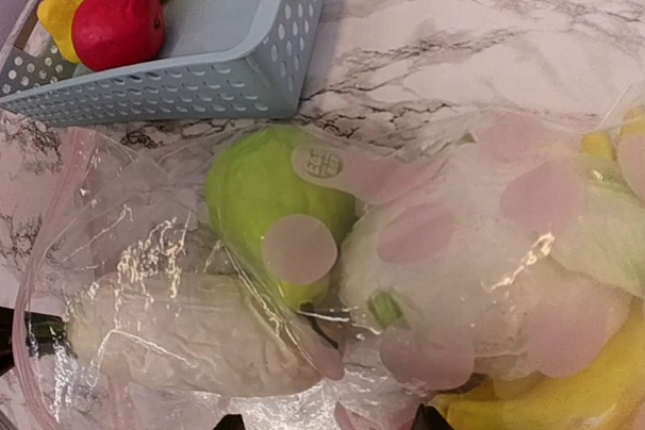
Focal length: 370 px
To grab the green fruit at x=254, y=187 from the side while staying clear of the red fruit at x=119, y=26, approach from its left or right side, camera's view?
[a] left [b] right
b

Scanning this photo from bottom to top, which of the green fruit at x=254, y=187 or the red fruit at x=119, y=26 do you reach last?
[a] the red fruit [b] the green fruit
a

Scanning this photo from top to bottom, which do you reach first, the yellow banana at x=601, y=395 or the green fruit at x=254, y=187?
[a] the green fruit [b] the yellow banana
a

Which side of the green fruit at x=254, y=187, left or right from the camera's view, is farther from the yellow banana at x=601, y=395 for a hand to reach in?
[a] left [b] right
a

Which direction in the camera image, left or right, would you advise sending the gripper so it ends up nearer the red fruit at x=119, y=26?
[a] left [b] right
a

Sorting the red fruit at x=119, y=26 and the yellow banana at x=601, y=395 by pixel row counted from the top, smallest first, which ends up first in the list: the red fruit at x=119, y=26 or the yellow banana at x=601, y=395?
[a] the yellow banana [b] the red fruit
b

